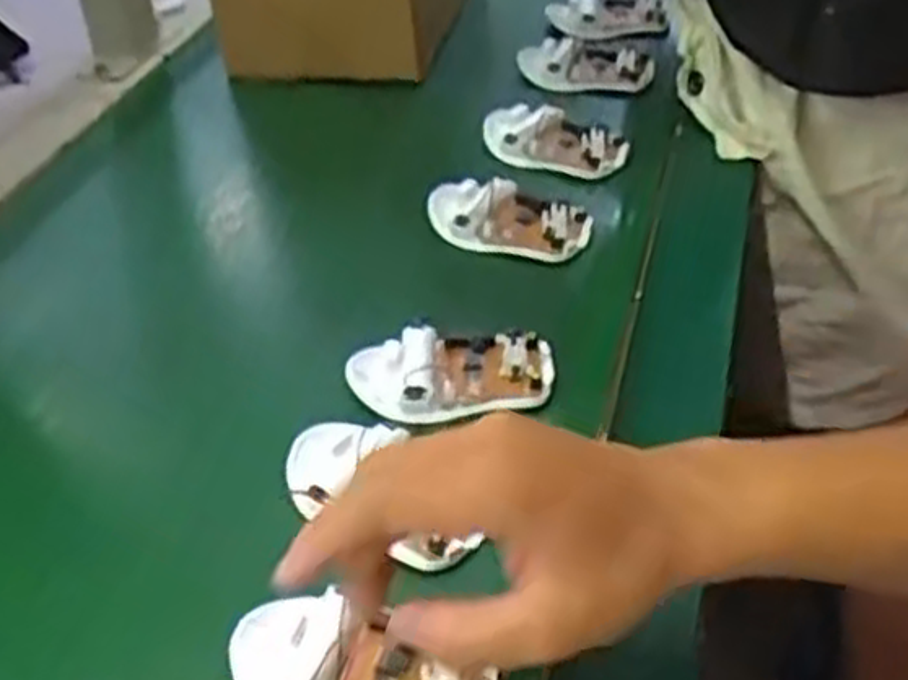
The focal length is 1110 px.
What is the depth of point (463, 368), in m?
0.53
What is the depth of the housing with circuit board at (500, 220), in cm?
65.0
